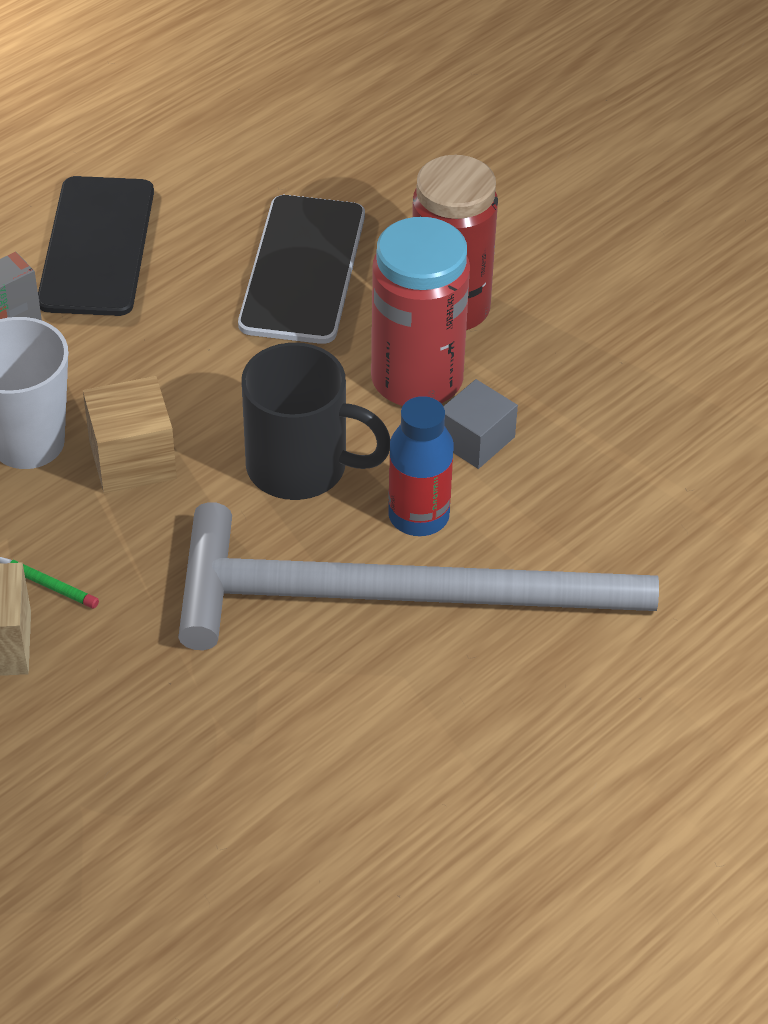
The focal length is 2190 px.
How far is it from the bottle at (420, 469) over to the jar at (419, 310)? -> 0.4 ft
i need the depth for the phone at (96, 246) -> 5.7 ft
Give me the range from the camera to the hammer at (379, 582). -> 4.9 ft
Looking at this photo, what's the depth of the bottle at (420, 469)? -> 4.9 ft
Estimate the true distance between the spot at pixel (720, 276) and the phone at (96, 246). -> 1.6 ft
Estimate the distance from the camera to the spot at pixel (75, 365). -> 5.5 ft
